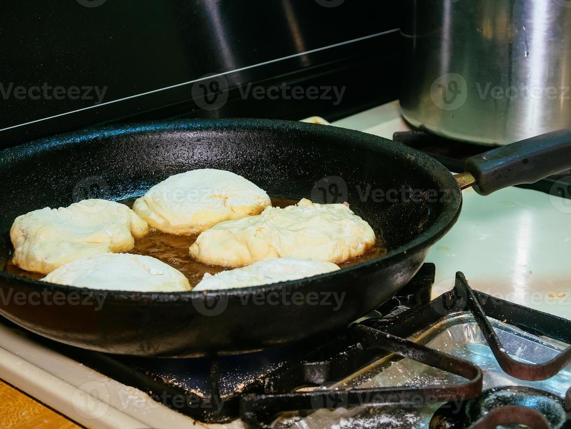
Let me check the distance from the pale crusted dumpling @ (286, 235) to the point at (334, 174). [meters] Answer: Around 0.093 m.
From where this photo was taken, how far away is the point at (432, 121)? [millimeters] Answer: The point at (432, 121) sits about 734 mm away.
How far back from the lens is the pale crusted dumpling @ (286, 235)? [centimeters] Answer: The camera is 57.7 cm from the pale crusted dumpling @ (286, 235).
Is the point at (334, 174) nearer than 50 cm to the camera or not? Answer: No
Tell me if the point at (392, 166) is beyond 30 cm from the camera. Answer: Yes
